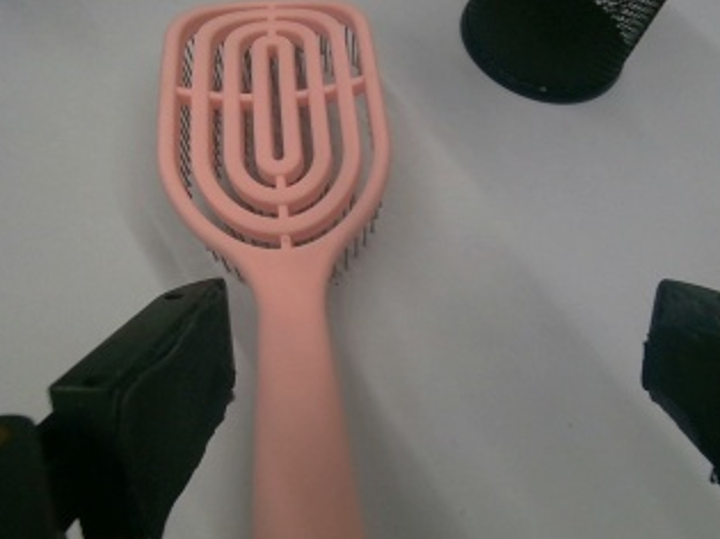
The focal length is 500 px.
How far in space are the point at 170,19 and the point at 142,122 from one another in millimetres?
59

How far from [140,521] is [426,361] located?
0.12m

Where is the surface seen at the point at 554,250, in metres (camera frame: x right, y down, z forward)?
(0.077, -0.008, 0.192)

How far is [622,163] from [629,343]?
0.09 m

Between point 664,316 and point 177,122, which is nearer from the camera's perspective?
point 664,316

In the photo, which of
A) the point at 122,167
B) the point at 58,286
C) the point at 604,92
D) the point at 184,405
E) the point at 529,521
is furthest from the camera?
the point at 604,92

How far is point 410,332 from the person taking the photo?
0.570ft

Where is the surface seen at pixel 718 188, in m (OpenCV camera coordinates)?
(0.162, -0.037, 0.213)

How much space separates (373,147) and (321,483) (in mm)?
100

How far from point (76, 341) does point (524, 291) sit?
15.4 cm

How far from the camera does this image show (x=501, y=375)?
169 millimetres

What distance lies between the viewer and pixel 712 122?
9.08 inches

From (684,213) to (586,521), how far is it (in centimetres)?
13.7

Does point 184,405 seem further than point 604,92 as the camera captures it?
No

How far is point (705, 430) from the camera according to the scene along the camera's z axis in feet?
0.25

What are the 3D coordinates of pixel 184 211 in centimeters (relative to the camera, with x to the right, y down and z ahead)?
(-5.2, -1.7, 15.1)

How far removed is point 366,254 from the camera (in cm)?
18.5

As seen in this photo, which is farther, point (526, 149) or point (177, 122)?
point (526, 149)

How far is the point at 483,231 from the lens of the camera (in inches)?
7.62

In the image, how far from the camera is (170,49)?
0.17 meters

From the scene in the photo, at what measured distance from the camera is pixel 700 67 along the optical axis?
248 millimetres

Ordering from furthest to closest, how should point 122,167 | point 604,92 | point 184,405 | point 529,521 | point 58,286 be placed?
point 604,92 → point 122,167 → point 58,286 → point 529,521 → point 184,405

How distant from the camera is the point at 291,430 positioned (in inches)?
5.13
